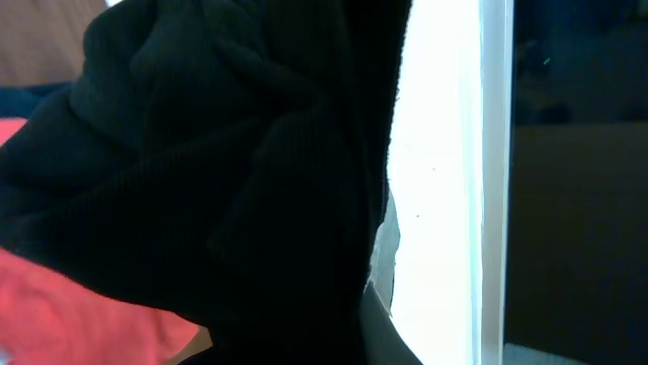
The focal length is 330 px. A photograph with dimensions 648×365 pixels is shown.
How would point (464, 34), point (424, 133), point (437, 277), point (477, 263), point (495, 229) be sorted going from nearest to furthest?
point (464, 34), point (424, 133), point (495, 229), point (477, 263), point (437, 277)

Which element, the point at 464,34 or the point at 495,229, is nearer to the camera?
the point at 464,34

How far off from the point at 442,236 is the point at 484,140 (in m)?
0.100

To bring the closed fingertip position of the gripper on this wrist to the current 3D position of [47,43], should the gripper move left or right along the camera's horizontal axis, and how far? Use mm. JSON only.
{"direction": "left", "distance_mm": 262}

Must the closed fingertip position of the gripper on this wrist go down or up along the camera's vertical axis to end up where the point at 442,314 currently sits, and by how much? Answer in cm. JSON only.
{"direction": "down", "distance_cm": 11.1}

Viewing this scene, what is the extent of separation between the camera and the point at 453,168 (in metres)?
0.269

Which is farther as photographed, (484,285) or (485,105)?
(484,285)

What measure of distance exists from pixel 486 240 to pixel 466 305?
0.282 ft

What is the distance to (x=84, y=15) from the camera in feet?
1.106

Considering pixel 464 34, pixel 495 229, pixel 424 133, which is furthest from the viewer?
pixel 495 229

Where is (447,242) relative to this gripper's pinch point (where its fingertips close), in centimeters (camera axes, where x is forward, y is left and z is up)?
(21.2, -11.8, -2.3)

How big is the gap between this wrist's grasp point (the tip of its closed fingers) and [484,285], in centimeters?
28.1

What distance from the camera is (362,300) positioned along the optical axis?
0.079 m

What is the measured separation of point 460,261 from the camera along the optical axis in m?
0.311

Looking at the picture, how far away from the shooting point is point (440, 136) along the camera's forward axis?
10.27 inches

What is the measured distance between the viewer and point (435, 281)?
0.336 metres

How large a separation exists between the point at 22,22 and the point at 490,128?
41.4 cm

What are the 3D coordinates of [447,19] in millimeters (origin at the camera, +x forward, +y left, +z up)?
(221, -85, 109)

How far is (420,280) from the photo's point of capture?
34.5cm

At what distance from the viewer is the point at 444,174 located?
27.5cm

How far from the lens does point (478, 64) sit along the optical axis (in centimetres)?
22.8

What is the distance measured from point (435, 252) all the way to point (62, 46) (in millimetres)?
420

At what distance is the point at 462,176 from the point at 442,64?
92mm

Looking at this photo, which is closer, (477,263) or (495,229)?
(495,229)

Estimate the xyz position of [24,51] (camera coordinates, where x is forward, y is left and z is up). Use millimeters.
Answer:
(298, 271, 119)

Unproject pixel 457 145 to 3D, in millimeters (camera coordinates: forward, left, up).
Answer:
(258, -108, 28)
